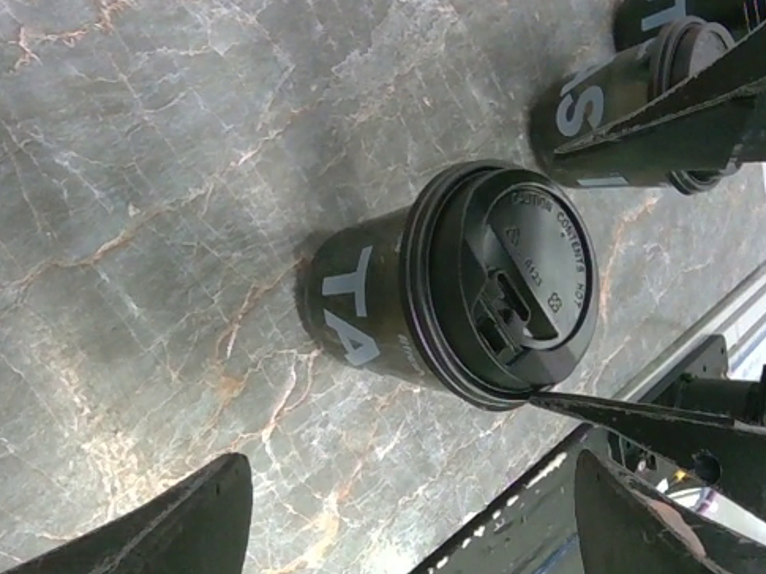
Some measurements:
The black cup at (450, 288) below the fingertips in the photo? no
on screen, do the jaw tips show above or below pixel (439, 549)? above
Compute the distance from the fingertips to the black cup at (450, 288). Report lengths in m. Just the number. 0.086
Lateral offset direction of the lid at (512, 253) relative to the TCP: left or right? right
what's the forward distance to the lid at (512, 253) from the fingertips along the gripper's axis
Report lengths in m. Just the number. 0.104
